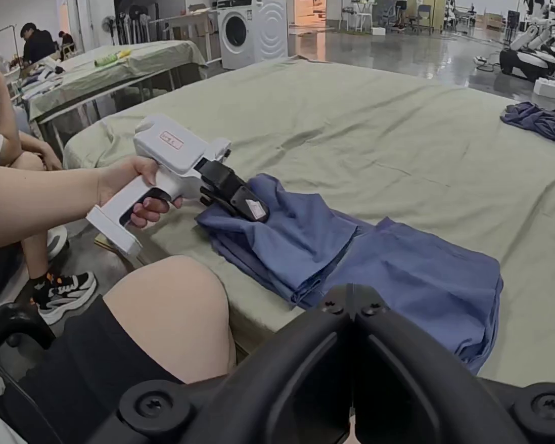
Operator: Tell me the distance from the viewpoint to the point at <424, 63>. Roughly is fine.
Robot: 3.1 m.
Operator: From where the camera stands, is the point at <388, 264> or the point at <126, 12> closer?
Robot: The point at <388, 264>.
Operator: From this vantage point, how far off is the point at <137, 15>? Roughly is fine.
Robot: 4.8 m.
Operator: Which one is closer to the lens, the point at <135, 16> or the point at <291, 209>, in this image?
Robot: The point at <291, 209>.
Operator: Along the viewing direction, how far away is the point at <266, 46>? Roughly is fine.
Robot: 2.8 m.
